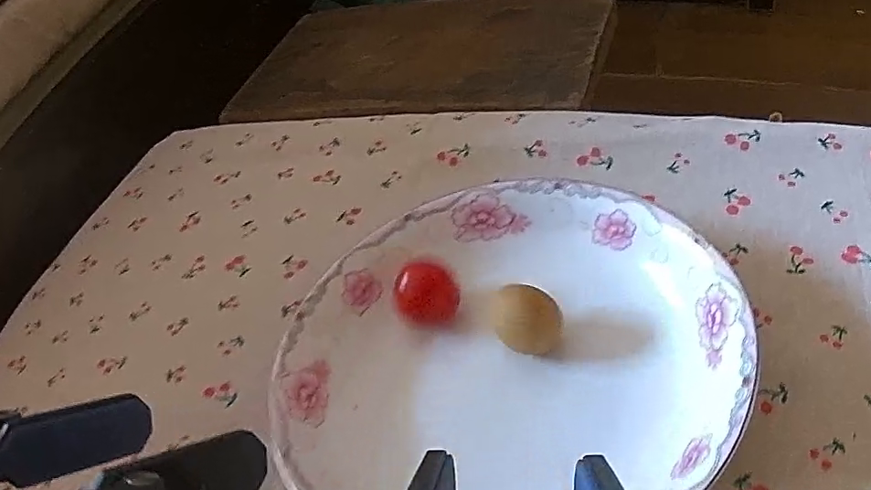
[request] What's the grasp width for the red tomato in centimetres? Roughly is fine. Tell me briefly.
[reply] roughly 3 centimetres
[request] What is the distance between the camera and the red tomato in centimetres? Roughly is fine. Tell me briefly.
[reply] Around 29 centimetres.
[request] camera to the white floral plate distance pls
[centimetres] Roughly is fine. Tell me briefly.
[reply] 26 centimetres, roughly.
